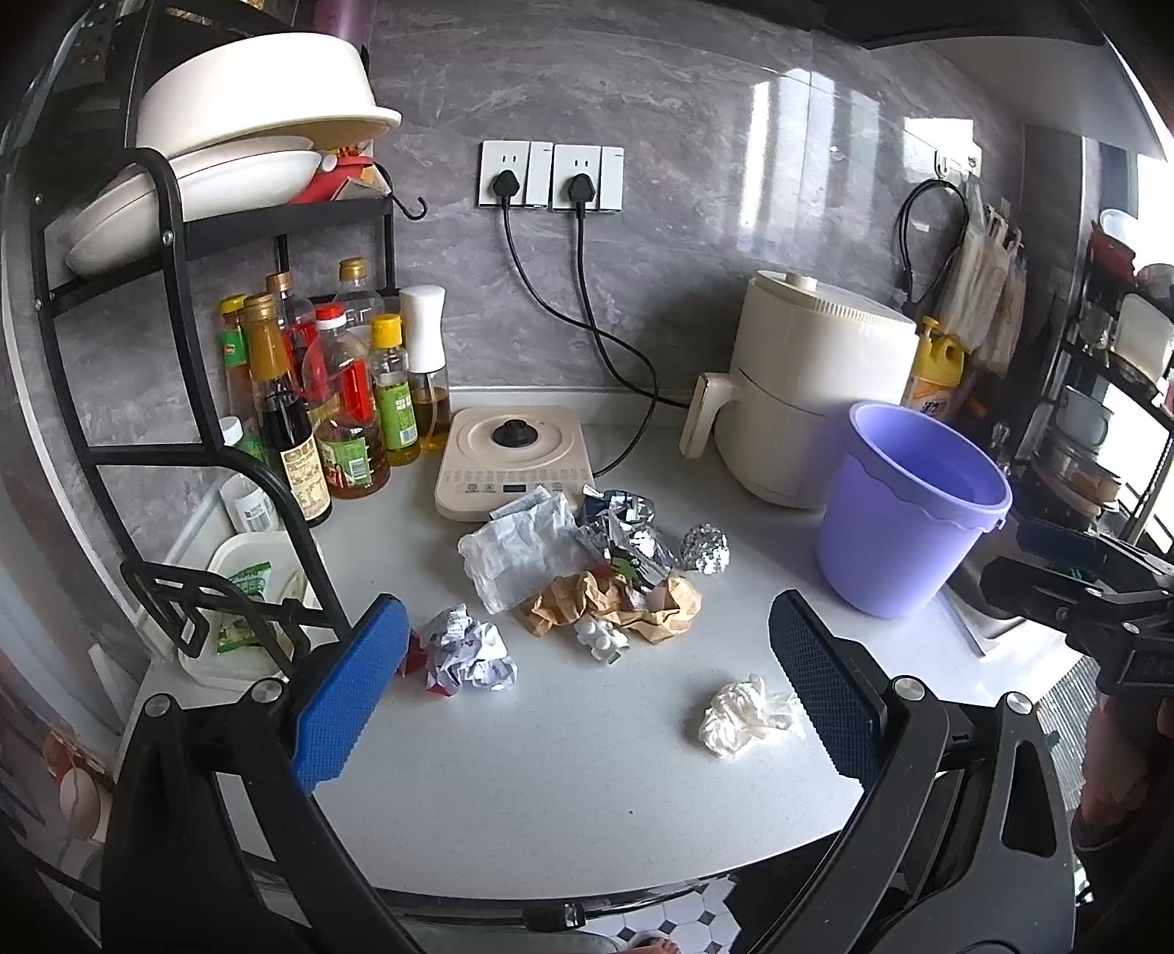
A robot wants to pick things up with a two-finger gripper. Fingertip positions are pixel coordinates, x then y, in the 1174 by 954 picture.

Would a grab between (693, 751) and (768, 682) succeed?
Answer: Yes

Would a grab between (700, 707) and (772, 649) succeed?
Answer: No

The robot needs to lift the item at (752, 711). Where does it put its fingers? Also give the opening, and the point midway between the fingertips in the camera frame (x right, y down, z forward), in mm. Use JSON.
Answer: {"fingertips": [[691, 748], [768, 682]], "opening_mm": 89, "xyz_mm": [111, 183, 291]}

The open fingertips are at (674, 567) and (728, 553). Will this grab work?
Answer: Yes

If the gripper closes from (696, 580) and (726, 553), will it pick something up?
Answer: Yes

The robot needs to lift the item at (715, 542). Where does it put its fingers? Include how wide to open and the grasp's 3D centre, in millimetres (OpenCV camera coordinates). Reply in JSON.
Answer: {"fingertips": [[670, 548], [734, 569]], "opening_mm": 68, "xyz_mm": [114, 86, 427]}

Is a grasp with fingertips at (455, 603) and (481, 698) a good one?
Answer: Yes

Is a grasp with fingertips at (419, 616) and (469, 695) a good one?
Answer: Yes

